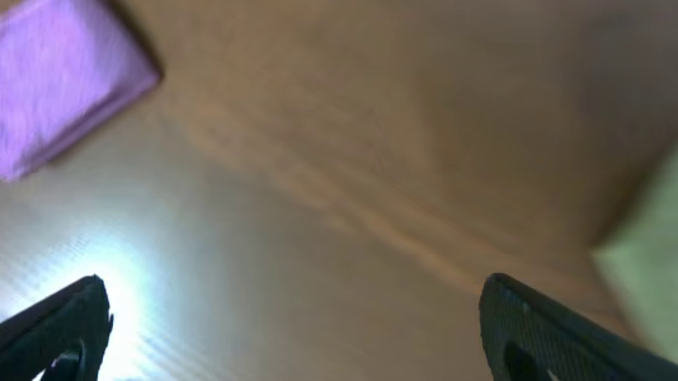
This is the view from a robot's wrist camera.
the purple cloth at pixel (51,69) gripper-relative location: 18 cm left, 0 cm up, 24 cm forward
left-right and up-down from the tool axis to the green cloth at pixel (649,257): 27 cm right, 13 cm down
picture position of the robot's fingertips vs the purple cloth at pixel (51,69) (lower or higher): lower
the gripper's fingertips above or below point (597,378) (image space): above
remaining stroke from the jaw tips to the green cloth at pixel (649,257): 18 cm
